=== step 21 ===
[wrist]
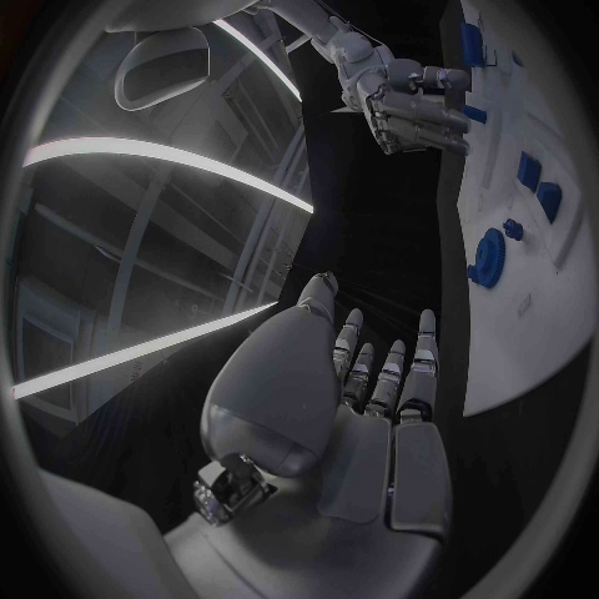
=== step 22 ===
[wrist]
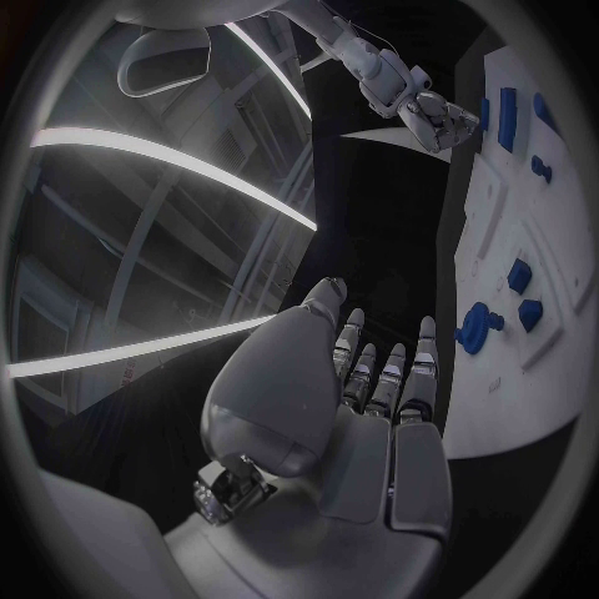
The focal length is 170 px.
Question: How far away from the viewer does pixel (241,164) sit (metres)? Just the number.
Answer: 1.948

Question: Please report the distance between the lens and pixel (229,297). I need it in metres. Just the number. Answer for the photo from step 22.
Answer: 2.562

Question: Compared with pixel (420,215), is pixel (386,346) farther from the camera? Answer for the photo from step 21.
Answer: nope

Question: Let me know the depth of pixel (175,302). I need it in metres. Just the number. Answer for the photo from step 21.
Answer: 1.904

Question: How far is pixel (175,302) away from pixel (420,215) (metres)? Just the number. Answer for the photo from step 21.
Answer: 2.826

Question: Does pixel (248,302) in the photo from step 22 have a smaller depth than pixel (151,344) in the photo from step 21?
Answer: nope

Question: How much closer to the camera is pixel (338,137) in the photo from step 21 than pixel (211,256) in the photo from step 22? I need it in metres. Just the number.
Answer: 1.055

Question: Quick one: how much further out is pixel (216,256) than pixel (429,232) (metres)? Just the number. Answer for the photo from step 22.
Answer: 1.133

